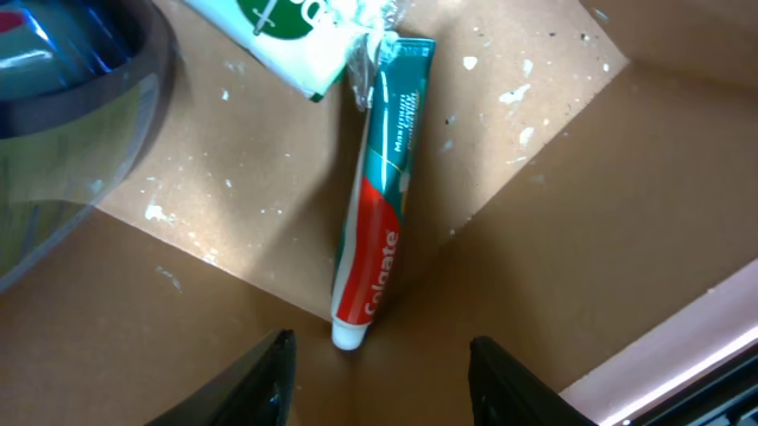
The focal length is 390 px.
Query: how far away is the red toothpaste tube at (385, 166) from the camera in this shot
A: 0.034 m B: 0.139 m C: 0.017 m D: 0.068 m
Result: B
